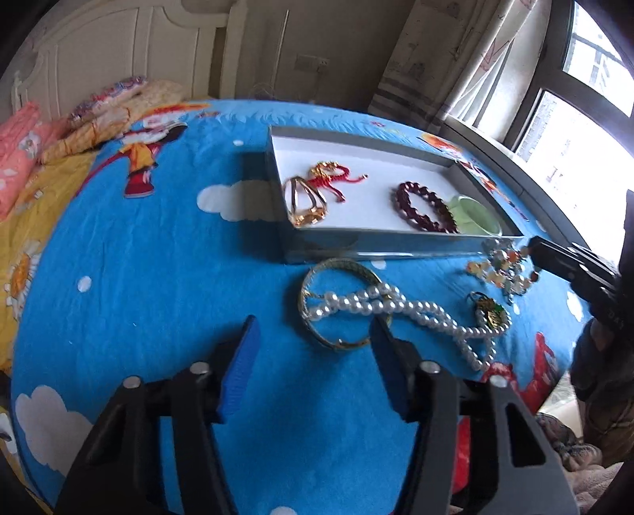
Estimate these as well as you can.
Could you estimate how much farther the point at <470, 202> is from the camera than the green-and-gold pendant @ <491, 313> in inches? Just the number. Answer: 4.0
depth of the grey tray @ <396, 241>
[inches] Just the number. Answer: 6.5
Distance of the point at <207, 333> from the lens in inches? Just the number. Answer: 4.7
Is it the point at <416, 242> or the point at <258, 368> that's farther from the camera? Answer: point at <416, 242>
